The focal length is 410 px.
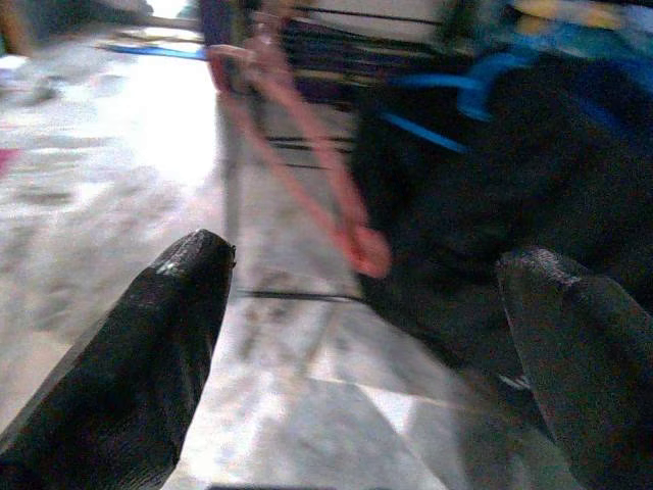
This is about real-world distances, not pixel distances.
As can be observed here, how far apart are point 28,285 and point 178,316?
1164mm

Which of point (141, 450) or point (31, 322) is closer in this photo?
point (141, 450)

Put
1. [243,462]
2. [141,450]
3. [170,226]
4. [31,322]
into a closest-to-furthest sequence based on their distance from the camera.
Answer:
[141,450] < [243,462] < [31,322] < [170,226]

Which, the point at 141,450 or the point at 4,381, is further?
the point at 4,381

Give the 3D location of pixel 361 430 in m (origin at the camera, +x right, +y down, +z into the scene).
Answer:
(0.067, 0.382, 0.845)

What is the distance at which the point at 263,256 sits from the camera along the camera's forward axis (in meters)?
1.15

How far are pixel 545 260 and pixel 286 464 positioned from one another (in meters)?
0.82

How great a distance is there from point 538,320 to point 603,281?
0.01 m

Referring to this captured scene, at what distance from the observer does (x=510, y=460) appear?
0.85 metres

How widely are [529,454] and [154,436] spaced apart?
100.1 cm

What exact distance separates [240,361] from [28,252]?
64.6 centimetres

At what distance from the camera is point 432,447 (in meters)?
0.84

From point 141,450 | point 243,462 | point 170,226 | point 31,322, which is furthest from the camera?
point 170,226

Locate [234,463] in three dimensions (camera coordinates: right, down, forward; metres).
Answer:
(-0.177, 0.414, 0.775)

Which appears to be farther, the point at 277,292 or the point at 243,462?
the point at 277,292

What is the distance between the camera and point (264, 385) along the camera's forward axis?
2.915 feet

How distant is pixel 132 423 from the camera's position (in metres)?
0.06

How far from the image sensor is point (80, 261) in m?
1.06

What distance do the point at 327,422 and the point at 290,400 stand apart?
88 millimetres

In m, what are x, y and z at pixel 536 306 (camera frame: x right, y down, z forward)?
(0.042, 0.013, 0.085)

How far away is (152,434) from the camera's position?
64mm

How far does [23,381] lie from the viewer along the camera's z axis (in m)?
0.84

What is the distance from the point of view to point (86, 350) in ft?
0.19
